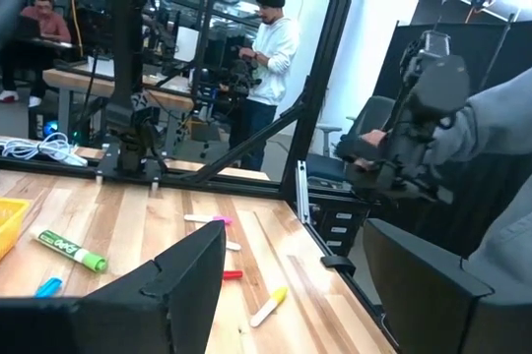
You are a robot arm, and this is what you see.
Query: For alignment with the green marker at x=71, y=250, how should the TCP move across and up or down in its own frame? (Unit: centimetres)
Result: left by 26.8 centimetres and down by 17.1 centimetres
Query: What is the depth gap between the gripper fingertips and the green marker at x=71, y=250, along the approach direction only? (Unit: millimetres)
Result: 258 millimetres
